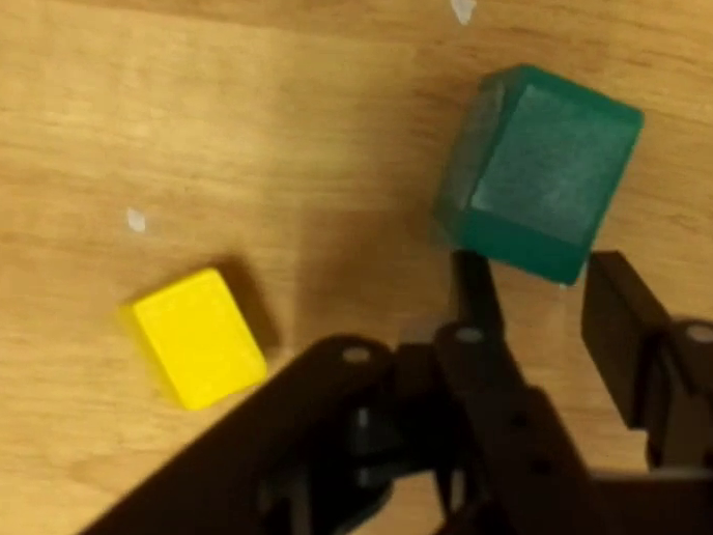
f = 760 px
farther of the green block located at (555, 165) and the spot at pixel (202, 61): The spot at pixel (202, 61)
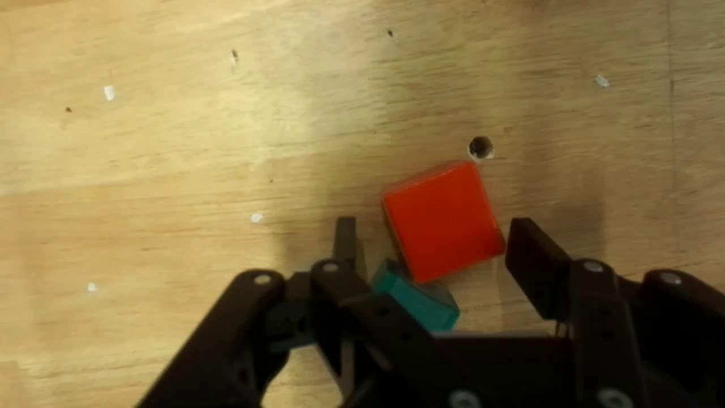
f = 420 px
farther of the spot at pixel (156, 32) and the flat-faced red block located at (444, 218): The spot at pixel (156, 32)
